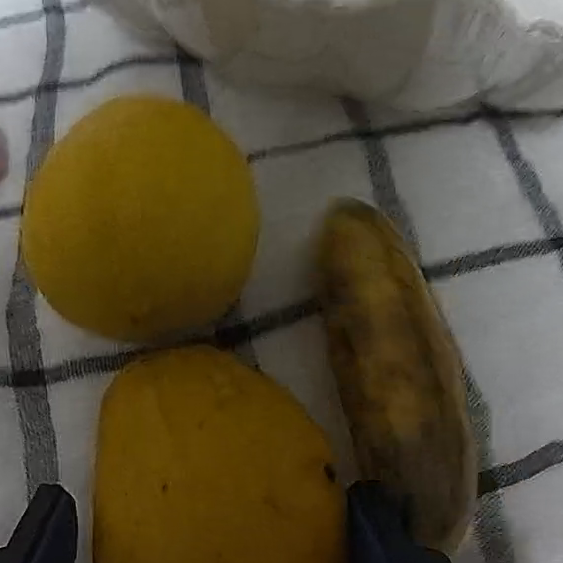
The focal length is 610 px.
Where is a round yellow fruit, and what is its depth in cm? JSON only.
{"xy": [135, 218], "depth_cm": 11.8}
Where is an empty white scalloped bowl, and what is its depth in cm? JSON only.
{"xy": [392, 49], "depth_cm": 13.8}
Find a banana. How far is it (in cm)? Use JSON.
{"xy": [392, 368], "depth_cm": 11.7}
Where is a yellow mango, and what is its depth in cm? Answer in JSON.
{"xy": [219, 524], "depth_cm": 9.6}
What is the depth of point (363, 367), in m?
0.121
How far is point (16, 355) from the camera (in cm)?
15.6
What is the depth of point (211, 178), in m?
0.124
